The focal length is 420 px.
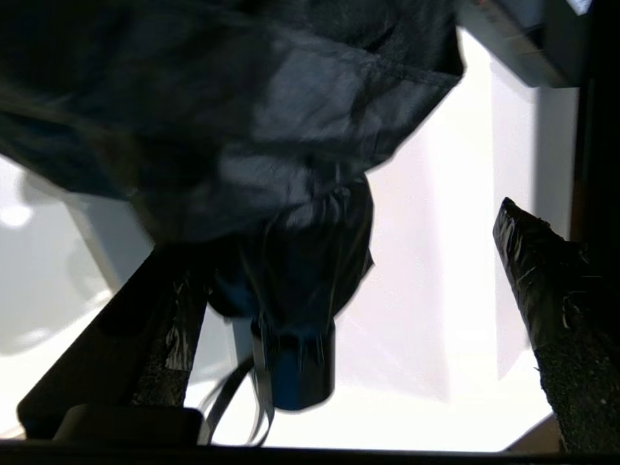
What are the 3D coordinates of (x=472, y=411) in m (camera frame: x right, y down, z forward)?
(0.128, 0.141, 0.321)

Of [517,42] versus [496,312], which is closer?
[517,42]

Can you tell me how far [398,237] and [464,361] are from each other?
0.127 m

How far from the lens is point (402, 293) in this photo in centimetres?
24.3

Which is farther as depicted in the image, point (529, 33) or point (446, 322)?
point (446, 322)

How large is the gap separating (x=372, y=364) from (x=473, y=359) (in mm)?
93

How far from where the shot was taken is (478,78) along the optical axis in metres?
0.221

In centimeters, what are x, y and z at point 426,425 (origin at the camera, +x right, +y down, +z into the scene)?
(8.5, 14.1, 29.9)

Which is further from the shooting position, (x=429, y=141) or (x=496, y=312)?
(x=496, y=312)

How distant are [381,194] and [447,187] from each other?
4.6cm

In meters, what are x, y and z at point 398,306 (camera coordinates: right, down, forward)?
(0.053, 0.044, 0.246)

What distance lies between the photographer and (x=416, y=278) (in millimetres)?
244

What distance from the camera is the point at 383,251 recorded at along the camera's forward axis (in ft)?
0.740

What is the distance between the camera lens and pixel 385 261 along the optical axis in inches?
9.03

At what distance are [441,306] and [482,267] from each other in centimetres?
3.8

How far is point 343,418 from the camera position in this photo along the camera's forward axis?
25.7 cm

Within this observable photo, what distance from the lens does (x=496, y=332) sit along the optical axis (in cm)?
30.1

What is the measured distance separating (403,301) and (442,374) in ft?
0.260

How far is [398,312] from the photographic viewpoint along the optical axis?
0.247 metres

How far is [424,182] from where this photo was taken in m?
0.224

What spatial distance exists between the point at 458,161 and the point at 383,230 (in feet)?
0.193
